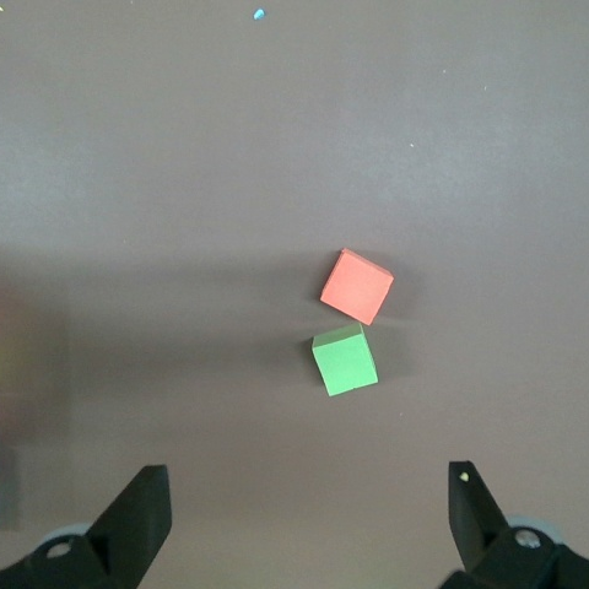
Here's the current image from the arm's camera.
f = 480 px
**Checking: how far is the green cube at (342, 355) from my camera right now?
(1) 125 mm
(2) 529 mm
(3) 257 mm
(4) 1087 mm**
2

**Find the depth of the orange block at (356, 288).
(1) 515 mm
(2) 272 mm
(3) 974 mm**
1

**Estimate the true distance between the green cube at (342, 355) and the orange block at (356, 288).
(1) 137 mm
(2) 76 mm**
2

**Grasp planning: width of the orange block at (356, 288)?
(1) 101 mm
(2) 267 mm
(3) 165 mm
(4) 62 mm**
4

